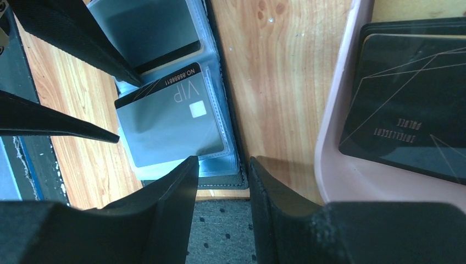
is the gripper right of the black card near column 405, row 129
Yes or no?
No.
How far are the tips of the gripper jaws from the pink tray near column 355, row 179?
Approximately 3.0 inches.
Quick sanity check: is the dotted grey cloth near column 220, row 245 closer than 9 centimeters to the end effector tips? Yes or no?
Yes.
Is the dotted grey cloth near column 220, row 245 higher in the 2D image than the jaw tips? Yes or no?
No.
